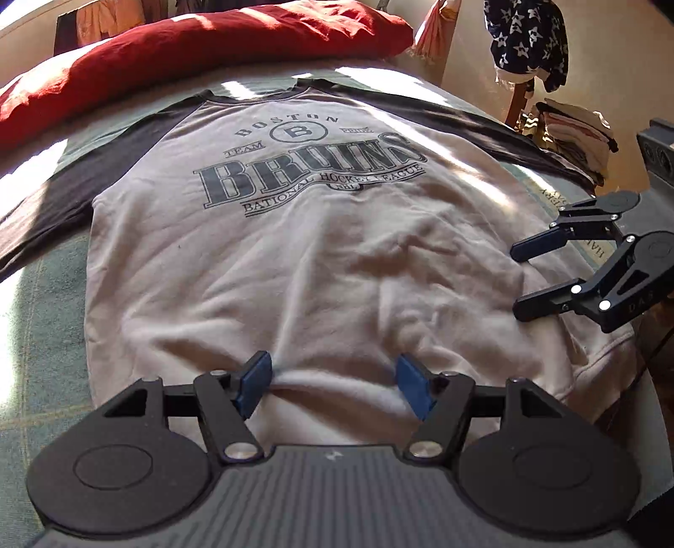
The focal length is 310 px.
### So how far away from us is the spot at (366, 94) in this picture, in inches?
17.5 in

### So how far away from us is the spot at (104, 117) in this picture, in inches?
15.4 in

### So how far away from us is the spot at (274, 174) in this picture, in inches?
10.2 in

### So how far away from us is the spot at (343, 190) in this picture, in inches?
9.7 in

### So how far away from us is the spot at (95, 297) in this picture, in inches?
6.2 in

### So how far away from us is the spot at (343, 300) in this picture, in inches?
7.0 in

